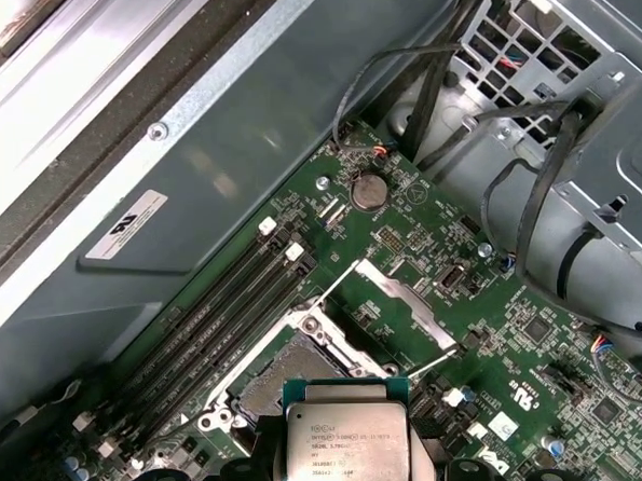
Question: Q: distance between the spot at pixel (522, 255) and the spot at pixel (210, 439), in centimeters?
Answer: Looks like 19.7 centimeters.

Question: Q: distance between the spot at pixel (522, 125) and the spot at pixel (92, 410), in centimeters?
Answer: Looks like 29.5 centimeters.

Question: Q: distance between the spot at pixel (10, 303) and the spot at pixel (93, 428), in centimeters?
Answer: Looks like 16.1 centimeters.

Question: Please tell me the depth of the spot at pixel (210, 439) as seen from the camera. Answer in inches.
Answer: Around 9.4 inches.

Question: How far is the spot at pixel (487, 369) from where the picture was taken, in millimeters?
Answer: Its depth is about 240 millimeters.

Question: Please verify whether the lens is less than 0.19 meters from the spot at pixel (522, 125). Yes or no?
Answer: No

